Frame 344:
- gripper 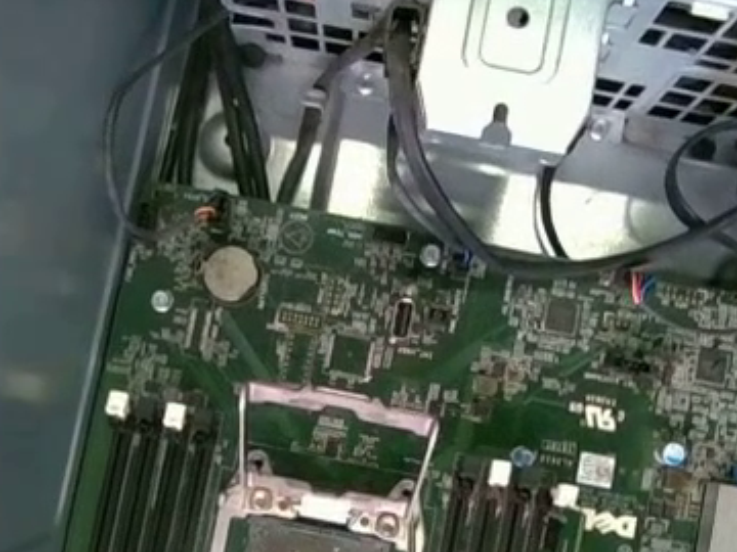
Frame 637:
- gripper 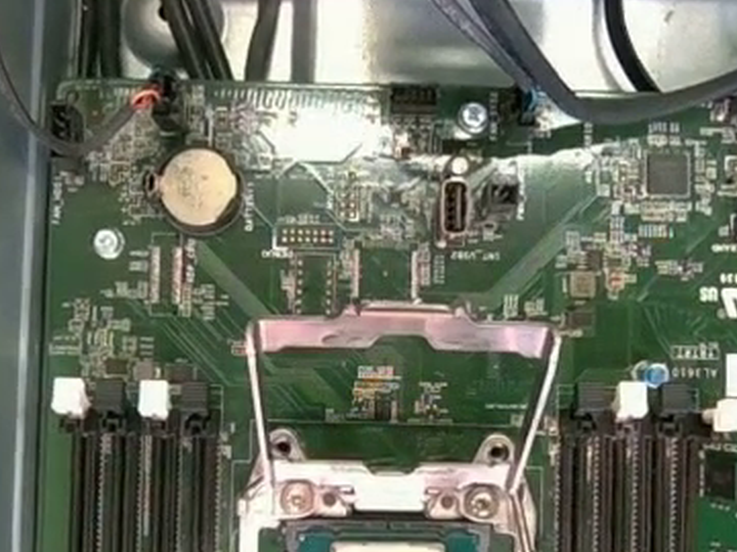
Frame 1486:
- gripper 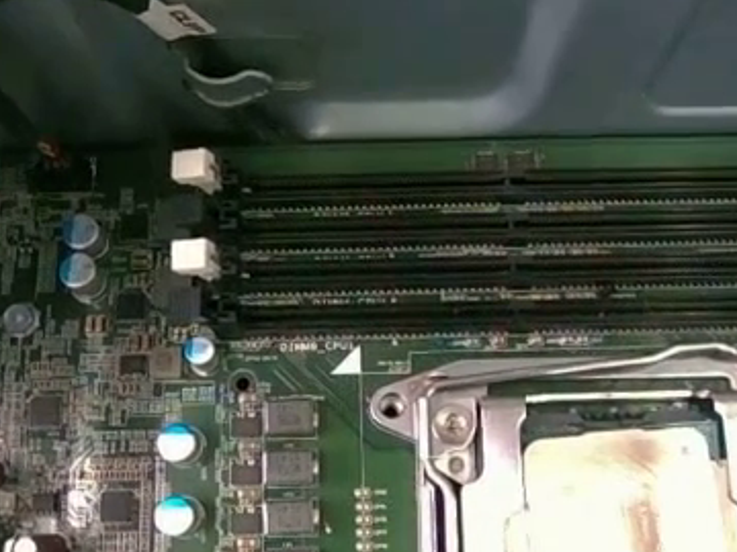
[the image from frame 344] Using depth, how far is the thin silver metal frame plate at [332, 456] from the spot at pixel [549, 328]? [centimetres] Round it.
9
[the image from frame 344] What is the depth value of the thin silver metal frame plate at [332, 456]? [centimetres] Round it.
29
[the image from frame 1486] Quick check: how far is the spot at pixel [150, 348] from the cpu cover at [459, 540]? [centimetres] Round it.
8
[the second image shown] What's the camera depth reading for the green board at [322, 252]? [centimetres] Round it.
21
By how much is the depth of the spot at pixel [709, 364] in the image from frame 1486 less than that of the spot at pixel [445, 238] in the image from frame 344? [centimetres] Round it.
11
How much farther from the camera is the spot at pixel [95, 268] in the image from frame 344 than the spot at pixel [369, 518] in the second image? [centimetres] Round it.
8
